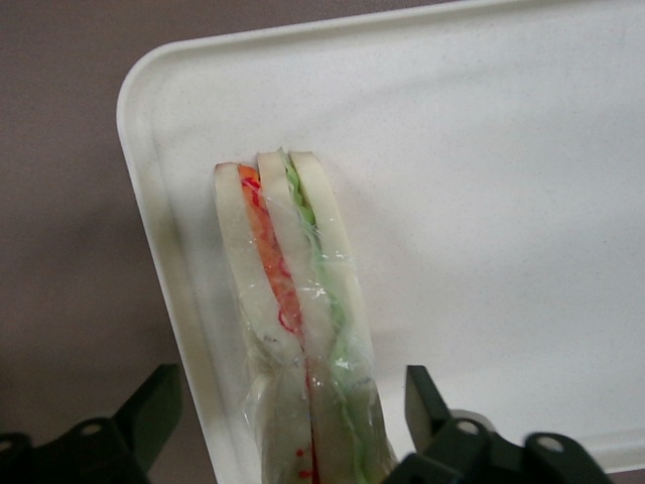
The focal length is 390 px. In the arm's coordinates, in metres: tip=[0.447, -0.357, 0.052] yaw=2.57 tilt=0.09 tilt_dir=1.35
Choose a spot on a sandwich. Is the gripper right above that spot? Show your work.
Sandwich: at (298, 334)
Spot straight below the gripper: (296, 372)
Error right in the image ~ 0.002 m
Error up in the image ~ 0.024 m
Image right, in the arm's axes = (cos(yaw), sin(yaw)) = (cos(2.57), sin(2.57)) = (-0.841, 0.541)
Image up, in the arm's axes = (-sin(yaw), cos(yaw)) = (-0.541, -0.841)
Move = error right * image right + error up * image up = 0.002 * (-0.841, 0.541) + 0.024 * (-0.541, -0.841) = (-0.015, -0.019) m
Goal = tip + move = (0.447, -0.357) + (-0.015, -0.019) = (0.432, -0.376) m
Distance to move = sqrt((-0.015)**2 + (-0.019)**2) = 0.024 m
Lined up (within 0.02 m)? 0.024 >= 0.02, so no
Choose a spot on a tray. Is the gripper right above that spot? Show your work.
Tray: at (484, 202)
Spot straight below the gripper: (296, 372)
Error right in the image ~ 0.094 m
Error up in the image ~ 0.064 m
Image right, in the arm's axes = (cos(yaw), sin(yaw)) = (cos(2.57), sin(2.57)) = (-0.841, 0.541)
Image up, in the arm's axes = (-sin(yaw), cos(yaw)) = (-0.541, -0.841)
Move = error right * image right + error up * image up = 0.094 * (-0.841, 0.541) + 0.064 * (-0.541, -0.841) = (-0.114, -0.003) m
Goal = tip + move = (0.447, -0.357) + (-0.114, -0.003) = (0.333, -0.360) m
Distance to move = sqrt((-0.114)**2 + (-0.003)**2) = 0.114 m
Lined up (within 0.02 m)? 0.114 >= 0.02, so no
